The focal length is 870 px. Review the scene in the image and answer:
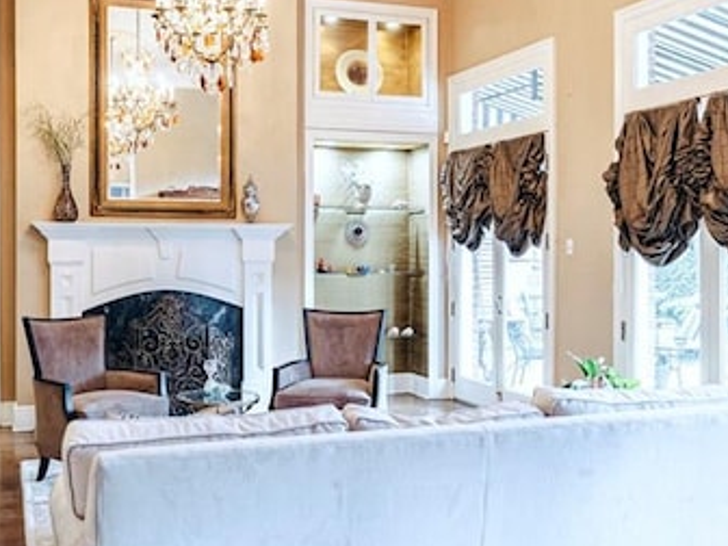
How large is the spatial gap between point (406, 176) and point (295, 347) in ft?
7.04

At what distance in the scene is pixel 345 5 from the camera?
7.75 m

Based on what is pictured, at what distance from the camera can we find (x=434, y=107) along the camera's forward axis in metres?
8.03

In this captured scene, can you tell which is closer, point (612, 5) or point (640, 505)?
point (640, 505)

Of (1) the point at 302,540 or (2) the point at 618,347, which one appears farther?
(2) the point at 618,347

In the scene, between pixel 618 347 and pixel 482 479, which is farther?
pixel 618 347

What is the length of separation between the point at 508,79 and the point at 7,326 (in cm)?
452

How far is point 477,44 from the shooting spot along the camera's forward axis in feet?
24.8

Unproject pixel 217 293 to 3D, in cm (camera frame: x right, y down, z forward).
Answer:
(-120, 17, 708)

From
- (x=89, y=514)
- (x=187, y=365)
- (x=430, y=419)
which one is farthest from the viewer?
(x=187, y=365)

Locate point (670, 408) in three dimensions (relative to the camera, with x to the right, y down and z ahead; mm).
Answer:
(1028, 453, 2967)

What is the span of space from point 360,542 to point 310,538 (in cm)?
15

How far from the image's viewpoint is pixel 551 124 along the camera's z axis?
6501 millimetres

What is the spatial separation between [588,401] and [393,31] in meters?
5.80

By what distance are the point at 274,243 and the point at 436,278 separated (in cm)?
167

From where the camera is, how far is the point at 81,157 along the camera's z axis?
6722 mm

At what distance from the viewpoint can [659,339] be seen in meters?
5.60

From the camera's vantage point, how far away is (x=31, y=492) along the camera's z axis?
16.0 ft

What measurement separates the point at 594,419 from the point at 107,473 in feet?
4.95

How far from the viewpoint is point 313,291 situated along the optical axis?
7.91 m

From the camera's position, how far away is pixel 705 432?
9.52ft

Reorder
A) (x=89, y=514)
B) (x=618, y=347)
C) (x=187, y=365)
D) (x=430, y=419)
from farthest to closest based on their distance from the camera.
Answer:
(x=187, y=365) → (x=618, y=347) → (x=430, y=419) → (x=89, y=514)

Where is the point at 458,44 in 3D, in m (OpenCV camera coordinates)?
(0.86, -2.10, 7.93)
